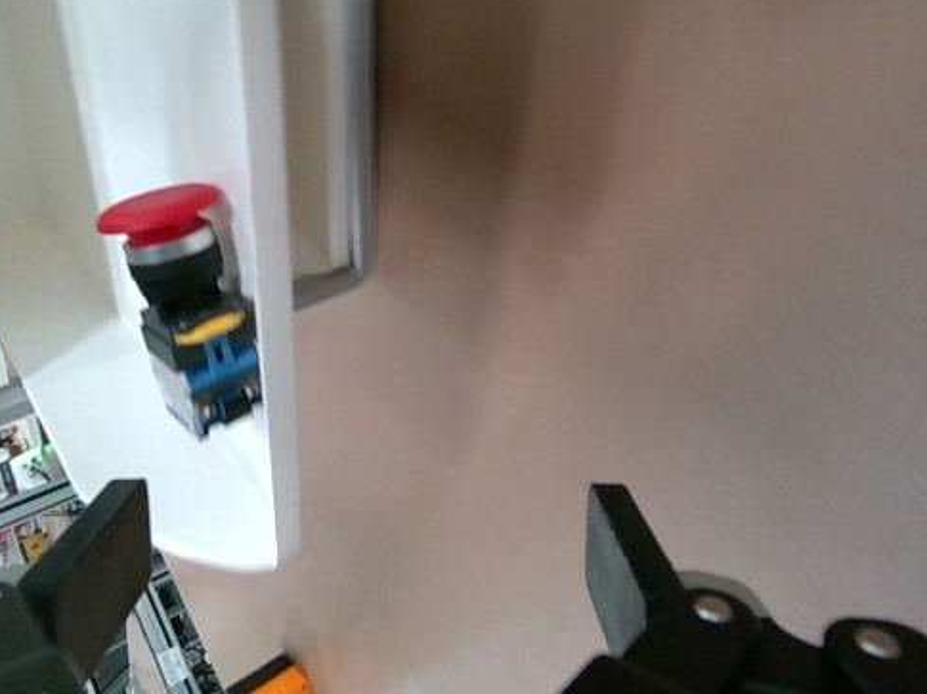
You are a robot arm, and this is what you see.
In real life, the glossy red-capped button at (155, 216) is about 4.6 centimeters long.
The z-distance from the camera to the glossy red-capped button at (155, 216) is 28.3 centimeters.
